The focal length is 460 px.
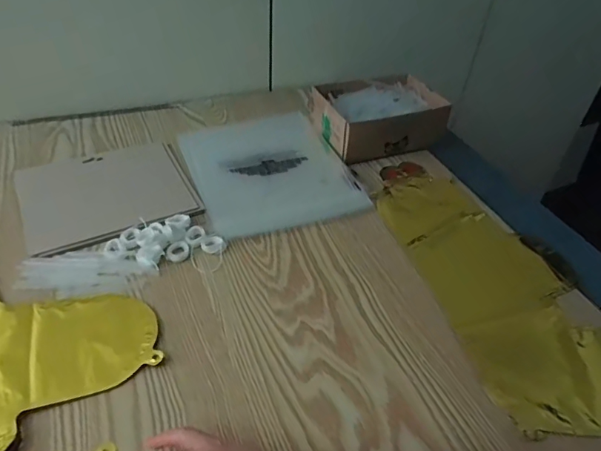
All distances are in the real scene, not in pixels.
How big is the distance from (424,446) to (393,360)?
0.084 metres

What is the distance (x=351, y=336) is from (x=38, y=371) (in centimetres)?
29.4

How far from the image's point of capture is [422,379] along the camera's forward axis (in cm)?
44.8

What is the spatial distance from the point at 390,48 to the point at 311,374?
0.924m

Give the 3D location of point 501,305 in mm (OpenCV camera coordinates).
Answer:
(260, 103, 593)

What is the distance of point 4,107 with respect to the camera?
72.2 centimetres

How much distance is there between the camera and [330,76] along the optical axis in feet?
4.118

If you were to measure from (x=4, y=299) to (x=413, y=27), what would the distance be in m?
0.968

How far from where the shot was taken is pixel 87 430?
396mm

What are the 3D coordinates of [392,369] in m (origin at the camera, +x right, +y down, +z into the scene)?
(0.090, 0.140, 0.453)

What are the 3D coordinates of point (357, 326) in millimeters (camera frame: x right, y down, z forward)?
(60, 106, 488)

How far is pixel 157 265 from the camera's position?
1.724 ft

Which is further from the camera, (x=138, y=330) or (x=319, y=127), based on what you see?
(x=319, y=127)

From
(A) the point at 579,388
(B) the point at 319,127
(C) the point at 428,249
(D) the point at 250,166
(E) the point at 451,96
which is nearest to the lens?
(A) the point at 579,388

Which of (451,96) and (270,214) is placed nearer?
(270,214)

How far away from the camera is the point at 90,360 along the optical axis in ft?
1.442

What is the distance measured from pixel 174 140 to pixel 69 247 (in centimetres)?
23.9

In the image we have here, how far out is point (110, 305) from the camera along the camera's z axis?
1.601 ft

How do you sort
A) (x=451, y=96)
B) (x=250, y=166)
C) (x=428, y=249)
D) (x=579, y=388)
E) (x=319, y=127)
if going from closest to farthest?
(x=579, y=388) → (x=428, y=249) → (x=250, y=166) → (x=319, y=127) → (x=451, y=96)

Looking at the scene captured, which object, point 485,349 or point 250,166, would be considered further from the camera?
point 250,166

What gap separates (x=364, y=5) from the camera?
1.111 meters

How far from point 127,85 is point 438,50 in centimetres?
67.1

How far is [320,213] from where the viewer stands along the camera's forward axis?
61.2 cm
